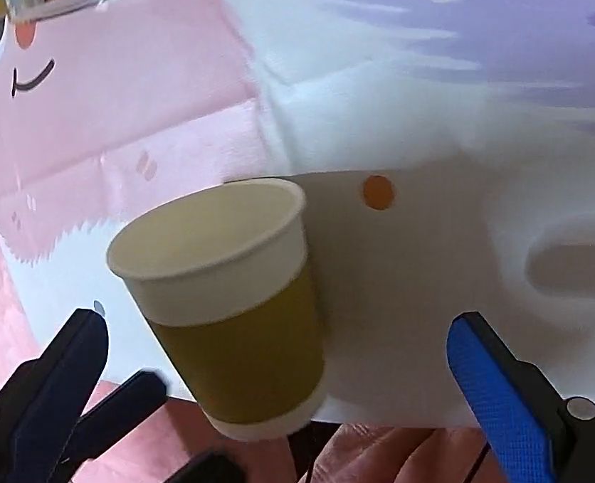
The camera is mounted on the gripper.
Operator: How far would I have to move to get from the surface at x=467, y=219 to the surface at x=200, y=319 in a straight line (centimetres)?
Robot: 11 cm
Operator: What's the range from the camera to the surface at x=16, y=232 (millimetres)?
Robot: 383 mm
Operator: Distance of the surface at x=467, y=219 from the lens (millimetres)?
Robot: 171 mm
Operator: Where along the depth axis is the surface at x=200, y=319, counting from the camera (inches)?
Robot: 6 in
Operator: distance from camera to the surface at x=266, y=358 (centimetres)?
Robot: 16 cm
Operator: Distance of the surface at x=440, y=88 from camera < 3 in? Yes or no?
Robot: No
